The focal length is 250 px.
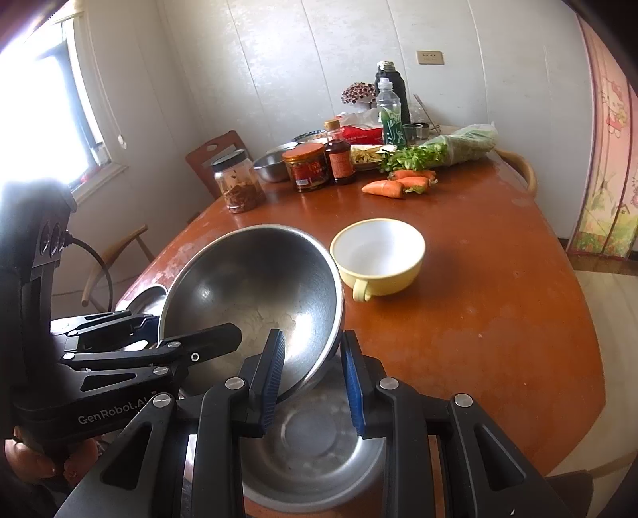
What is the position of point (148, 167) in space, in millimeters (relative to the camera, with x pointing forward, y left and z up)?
(1007, 893, 561)

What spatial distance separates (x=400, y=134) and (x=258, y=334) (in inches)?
26.77

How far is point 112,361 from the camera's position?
0.08 m

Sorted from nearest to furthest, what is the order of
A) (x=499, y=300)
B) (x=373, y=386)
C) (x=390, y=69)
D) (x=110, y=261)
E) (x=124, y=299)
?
(x=373, y=386), (x=499, y=300), (x=124, y=299), (x=390, y=69), (x=110, y=261)

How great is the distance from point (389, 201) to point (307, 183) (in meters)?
0.20

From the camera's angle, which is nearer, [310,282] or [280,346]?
[280,346]

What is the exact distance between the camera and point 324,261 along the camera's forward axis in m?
0.13

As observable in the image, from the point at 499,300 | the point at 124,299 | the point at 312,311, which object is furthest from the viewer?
the point at 124,299

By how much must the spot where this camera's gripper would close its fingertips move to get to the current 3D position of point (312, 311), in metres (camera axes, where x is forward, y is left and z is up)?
(0.019, 0.003, 0.013)

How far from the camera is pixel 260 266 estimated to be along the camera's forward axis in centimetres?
16.9

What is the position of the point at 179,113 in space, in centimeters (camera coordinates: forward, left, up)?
(110.3, 83.2, 97.5)

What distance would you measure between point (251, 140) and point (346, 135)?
0.89 m

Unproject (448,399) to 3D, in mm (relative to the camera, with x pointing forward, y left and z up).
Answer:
(174, -119, -112)

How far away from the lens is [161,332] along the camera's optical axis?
132 millimetres

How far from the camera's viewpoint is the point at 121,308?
0.41 metres

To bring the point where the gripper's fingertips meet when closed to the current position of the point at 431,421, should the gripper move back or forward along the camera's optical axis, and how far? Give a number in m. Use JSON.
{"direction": "back", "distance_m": 0.066}

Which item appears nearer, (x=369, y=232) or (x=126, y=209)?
(x=369, y=232)

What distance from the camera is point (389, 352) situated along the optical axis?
0.746ft

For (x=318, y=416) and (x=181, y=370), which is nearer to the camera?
(x=181, y=370)

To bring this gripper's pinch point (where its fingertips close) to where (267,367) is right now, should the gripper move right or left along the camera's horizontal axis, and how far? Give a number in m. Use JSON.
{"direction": "left", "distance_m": 0.020}

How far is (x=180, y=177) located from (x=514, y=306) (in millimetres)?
1569

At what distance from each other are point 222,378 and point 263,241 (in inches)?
3.75

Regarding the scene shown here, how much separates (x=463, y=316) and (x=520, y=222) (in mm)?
250

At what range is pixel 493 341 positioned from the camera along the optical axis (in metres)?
0.20

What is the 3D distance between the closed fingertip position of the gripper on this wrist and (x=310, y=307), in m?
0.03

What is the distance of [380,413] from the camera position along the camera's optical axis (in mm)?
69

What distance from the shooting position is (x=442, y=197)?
414mm
